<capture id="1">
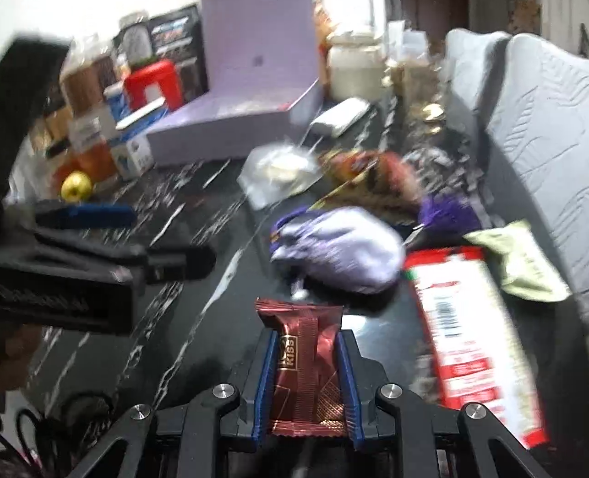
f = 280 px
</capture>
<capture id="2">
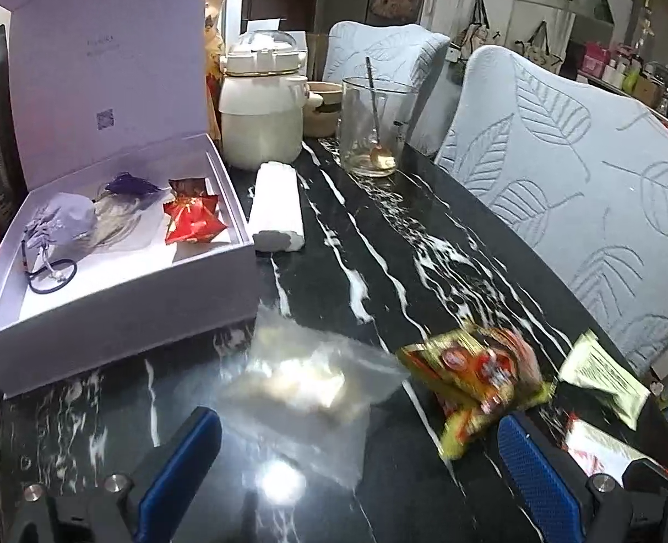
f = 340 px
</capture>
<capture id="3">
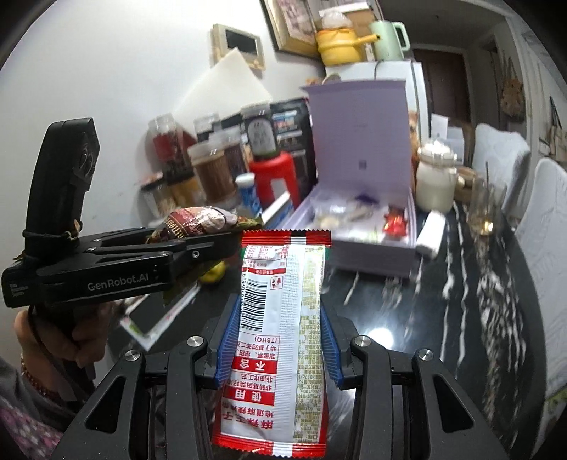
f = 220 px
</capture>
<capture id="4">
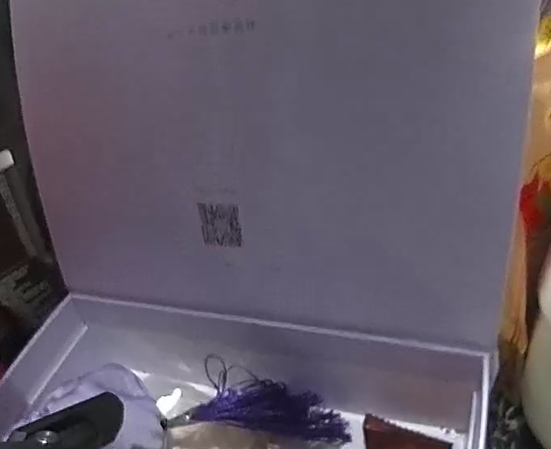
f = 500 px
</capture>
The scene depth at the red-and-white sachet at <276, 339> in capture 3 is 9.9 cm.
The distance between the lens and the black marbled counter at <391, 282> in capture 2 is 25.5 cm.
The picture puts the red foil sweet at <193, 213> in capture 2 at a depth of 25.3 cm.
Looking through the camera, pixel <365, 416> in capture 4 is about 21.4 cm away.
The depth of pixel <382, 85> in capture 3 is 32.0 cm.
